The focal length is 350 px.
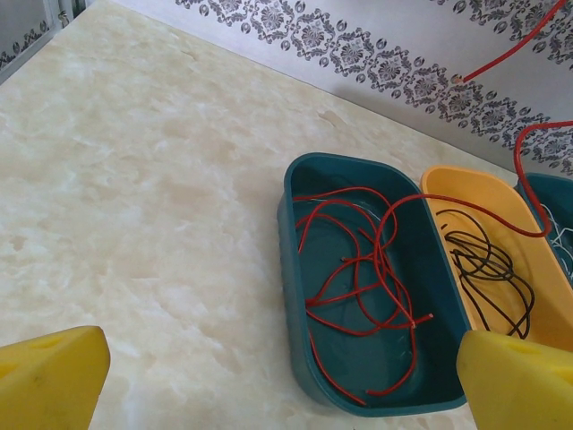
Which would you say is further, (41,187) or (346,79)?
(346,79)

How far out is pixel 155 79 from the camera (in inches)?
17.33

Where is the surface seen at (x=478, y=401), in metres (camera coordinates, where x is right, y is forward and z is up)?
(0.049, 0.087, -0.046)

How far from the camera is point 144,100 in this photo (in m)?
0.416

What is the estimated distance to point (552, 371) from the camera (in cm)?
7.0

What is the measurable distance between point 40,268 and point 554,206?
0.677 meters

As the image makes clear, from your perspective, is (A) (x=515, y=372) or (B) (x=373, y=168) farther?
(B) (x=373, y=168)

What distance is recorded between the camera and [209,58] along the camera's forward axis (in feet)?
1.623

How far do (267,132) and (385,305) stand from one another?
0.836ft

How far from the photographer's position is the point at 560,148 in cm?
55.0

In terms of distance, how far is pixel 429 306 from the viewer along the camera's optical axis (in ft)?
1.159

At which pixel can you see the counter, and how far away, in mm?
(135, 179), 358 mm

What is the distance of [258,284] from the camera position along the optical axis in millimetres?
342

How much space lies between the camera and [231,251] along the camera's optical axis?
1.151 feet

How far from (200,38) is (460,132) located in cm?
42.6

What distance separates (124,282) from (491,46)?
0.517 meters

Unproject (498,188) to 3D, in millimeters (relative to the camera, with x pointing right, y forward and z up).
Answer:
(285, 456, 38)

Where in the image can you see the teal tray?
(288, 225)

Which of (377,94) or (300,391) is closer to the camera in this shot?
(300,391)
